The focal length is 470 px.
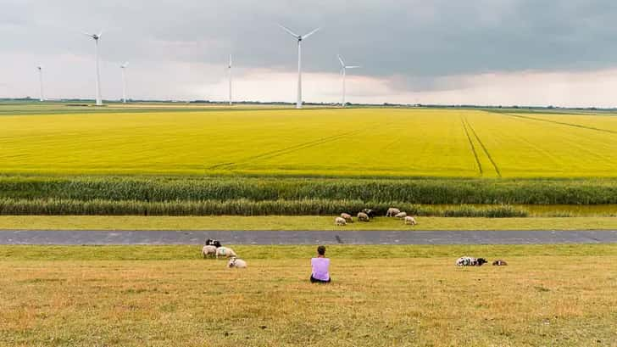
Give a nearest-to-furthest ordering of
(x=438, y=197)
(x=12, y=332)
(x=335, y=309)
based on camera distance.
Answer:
(x=12, y=332) < (x=335, y=309) < (x=438, y=197)

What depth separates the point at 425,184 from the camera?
42.2 meters

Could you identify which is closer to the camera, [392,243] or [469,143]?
[392,243]

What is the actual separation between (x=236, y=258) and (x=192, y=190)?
20.1 meters

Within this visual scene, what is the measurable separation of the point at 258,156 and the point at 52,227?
29.8m

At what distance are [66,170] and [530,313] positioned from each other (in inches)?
1736

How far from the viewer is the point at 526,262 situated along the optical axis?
2119 cm

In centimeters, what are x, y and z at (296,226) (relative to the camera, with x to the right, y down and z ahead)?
(-78, 337, 2994)

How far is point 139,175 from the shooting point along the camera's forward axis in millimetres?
43844

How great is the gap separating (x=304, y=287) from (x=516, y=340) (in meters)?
6.36

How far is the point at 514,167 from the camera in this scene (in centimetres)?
5209

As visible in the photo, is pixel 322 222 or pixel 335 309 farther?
pixel 322 222

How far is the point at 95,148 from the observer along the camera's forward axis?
6044cm

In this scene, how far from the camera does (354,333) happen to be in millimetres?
10727

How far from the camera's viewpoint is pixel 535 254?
78.1 feet

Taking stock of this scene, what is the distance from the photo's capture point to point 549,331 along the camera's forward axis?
1100 cm

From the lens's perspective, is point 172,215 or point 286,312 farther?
point 172,215

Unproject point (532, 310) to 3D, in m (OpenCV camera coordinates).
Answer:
(5.87, 3.59, 12.40)

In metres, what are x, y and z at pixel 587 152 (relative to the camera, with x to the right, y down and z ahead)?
(39.30, -2.98, 66.69)

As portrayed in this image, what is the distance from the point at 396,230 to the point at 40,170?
3464 centimetres

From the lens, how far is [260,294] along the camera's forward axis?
44.9ft

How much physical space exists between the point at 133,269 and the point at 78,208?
18.7 meters

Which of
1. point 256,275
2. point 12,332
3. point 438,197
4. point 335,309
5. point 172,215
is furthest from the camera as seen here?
point 438,197
